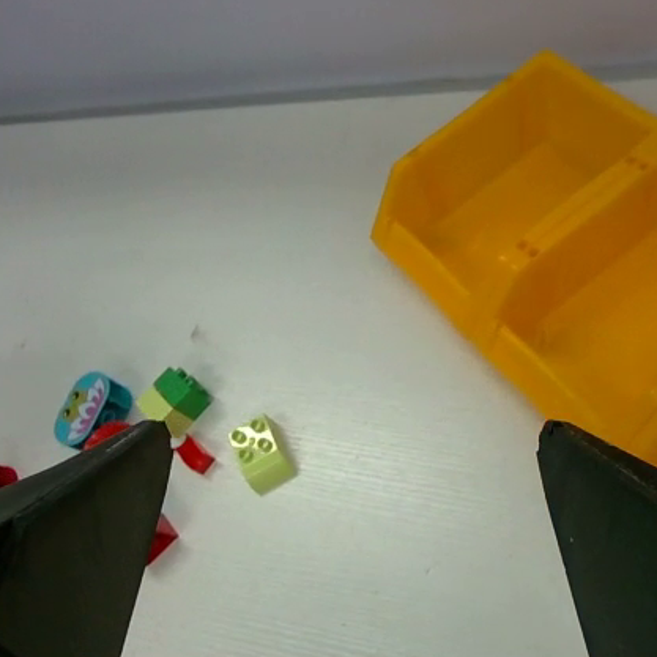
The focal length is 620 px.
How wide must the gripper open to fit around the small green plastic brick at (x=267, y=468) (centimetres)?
about 3.2 centimetres
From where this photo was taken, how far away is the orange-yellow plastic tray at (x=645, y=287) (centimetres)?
about 42.3 centimetres
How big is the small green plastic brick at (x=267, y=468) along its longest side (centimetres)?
about 5.0 centimetres
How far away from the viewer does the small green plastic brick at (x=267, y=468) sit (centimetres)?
about 43.7 centimetres
